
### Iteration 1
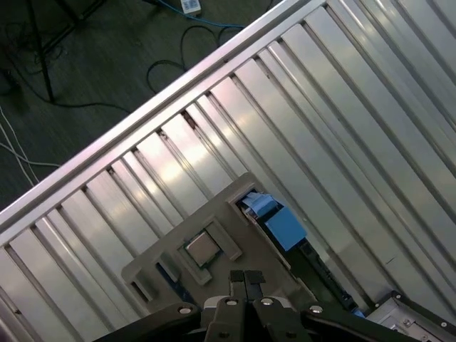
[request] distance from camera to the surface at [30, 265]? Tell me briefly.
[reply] 35.3 centimetres.
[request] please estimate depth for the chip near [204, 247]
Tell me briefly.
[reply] Approximately 34.4 centimetres.
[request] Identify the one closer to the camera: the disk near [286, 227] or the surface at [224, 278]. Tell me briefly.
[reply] The disk near [286, 227] is in front.

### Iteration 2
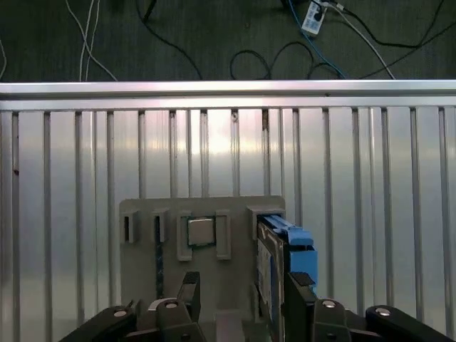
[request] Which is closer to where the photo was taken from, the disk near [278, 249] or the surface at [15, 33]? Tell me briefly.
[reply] Looks like the disk near [278, 249].
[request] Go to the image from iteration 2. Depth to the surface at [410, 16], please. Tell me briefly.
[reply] Its depth is about 126.0 centimetres.
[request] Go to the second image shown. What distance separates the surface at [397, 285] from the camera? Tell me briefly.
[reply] It's 36.8 centimetres away.

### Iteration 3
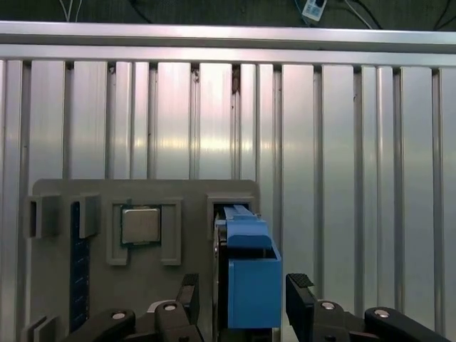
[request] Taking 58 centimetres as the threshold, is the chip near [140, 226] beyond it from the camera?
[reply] no
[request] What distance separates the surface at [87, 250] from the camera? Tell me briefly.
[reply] It's roughly 25.1 centimetres from the lens.
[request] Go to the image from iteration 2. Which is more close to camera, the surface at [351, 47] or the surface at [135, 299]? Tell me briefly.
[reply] The surface at [135, 299], it seems.
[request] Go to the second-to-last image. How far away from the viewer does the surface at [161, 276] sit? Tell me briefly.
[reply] That's 34.3 centimetres.
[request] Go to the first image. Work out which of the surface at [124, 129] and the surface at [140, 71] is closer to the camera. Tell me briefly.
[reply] The surface at [124, 129] is closer.
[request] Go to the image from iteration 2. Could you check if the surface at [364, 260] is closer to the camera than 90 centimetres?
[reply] yes
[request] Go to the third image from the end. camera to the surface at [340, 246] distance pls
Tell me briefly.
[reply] I'd say 36.6 centimetres.
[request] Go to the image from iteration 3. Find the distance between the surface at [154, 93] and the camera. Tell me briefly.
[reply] It's 27.3 centimetres away.
